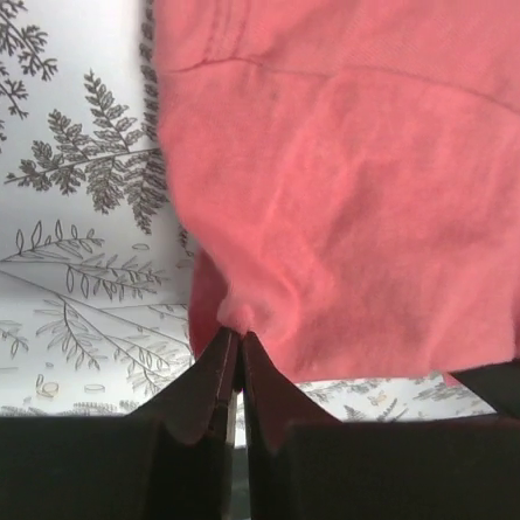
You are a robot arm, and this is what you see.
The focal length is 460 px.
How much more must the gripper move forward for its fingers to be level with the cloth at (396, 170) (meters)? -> Around 0.037 m
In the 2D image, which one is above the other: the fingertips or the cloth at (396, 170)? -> The cloth at (396, 170)
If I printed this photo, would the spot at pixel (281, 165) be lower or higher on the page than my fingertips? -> Higher
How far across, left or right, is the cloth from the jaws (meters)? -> 0.050 m to the right
